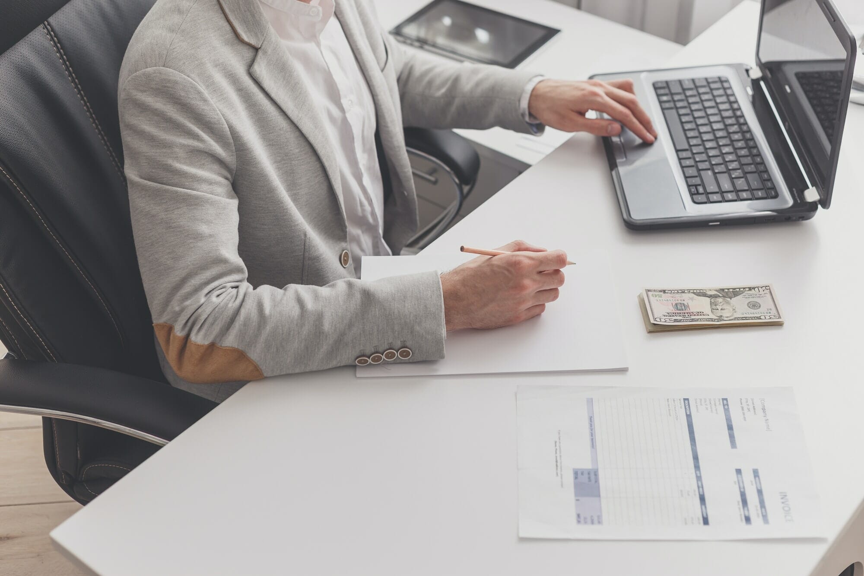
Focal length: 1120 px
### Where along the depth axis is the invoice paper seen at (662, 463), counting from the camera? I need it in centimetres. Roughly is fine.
114 centimetres

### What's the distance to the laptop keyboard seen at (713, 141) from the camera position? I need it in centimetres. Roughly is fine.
146 centimetres

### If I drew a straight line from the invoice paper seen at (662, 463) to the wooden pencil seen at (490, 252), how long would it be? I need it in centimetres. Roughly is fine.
32 centimetres

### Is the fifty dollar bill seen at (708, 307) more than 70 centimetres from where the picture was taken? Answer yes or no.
yes

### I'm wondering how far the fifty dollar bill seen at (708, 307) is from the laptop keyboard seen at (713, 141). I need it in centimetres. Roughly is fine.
28 centimetres

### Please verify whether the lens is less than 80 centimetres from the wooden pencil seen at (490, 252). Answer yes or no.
no

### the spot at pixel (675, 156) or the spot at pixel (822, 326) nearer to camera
the spot at pixel (822, 326)

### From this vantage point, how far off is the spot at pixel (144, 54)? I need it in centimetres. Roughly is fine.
125 centimetres

